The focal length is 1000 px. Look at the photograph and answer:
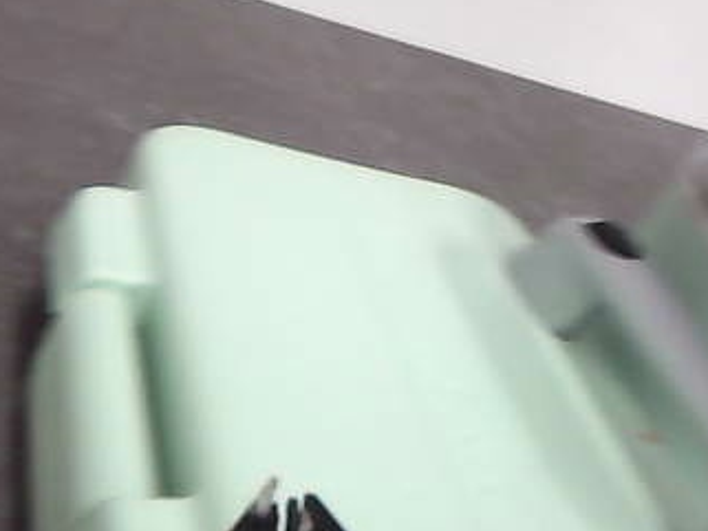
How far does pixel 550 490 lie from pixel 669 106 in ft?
2.38

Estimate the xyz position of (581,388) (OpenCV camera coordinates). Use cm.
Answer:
(7.2, 4.0, 32.5)

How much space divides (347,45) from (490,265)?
41.6 centimetres

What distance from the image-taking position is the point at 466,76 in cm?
80.7

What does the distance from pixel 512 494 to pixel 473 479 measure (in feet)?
0.04

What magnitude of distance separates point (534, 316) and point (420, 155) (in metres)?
0.31

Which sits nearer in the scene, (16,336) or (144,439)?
(144,439)

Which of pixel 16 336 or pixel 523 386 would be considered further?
pixel 16 336

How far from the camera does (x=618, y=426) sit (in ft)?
1.02

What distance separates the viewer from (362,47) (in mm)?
757

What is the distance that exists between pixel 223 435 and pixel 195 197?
0.337 feet

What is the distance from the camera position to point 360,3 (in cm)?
77.9

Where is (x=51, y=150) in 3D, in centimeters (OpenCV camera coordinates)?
(-14.3, -5.4, 46.7)

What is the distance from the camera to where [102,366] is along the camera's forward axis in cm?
26.6

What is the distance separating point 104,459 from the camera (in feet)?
0.79

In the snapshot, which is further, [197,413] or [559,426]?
[559,426]

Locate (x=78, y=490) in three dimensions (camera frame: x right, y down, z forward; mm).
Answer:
(-66, 54, 237)

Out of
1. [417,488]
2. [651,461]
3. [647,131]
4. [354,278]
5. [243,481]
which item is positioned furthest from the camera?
[647,131]

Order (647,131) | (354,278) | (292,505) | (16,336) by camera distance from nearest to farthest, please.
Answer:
(292,505) < (354,278) < (16,336) < (647,131)

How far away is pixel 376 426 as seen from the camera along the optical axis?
0.27 meters

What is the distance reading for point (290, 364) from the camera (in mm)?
274

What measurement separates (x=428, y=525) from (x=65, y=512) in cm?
8.9

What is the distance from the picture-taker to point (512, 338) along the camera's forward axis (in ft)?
1.09
